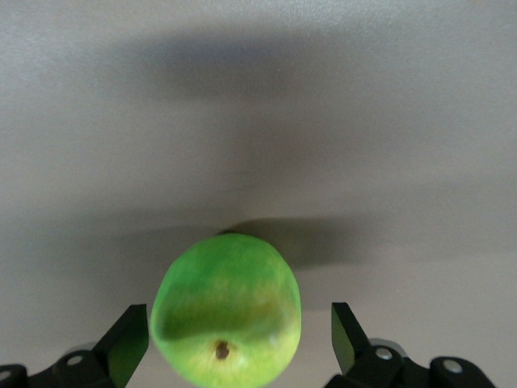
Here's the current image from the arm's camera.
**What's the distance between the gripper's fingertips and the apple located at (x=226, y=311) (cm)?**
2.0

